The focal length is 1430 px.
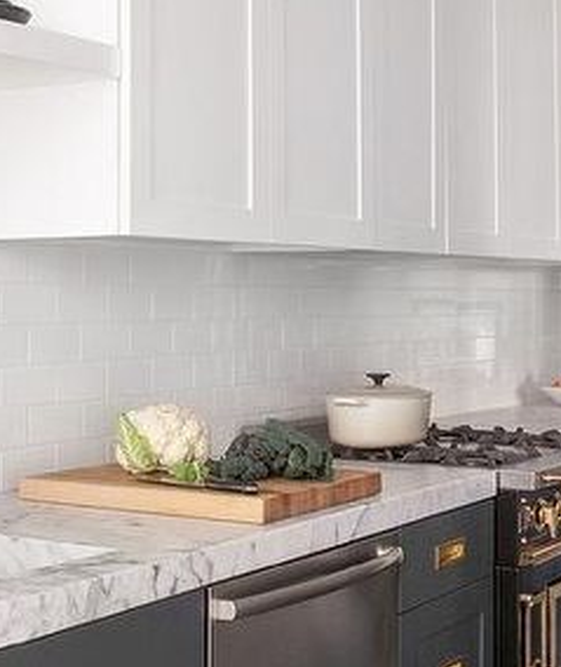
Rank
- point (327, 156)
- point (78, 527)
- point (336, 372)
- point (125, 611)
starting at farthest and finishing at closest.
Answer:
point (336, 372)
point (327, 156)
point (78, 527)
point (125, 611)

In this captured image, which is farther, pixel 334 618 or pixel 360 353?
pixel 360 353

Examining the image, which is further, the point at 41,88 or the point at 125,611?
the point at 41,88

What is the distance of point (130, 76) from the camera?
2424 mm

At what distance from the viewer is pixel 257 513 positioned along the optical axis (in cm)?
236

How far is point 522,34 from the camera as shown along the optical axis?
4.02 m

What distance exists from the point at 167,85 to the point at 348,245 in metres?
0.73

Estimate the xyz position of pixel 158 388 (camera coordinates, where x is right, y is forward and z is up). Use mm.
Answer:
(-271, 3155, -121)

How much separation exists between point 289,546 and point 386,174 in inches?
47.0

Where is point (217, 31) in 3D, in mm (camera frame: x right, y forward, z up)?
(-119, 2653, 565)

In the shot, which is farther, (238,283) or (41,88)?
(238,283)

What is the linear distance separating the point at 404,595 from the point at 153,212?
0.86 meters

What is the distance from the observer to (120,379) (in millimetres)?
3038

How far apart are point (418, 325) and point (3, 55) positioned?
224 centimetres

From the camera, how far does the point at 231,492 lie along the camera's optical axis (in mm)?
2442

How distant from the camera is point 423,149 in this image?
345 cm

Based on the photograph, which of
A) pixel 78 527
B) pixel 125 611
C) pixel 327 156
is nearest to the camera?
pixel 125 611

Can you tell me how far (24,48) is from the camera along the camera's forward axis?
2.25 metres

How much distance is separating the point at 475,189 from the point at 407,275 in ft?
1.67

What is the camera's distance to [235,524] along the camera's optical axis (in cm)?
236

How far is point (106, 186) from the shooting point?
2435mm

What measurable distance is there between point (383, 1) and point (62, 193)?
110 centimetres

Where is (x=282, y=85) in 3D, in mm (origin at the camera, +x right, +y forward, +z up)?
(4, 2855, 498)
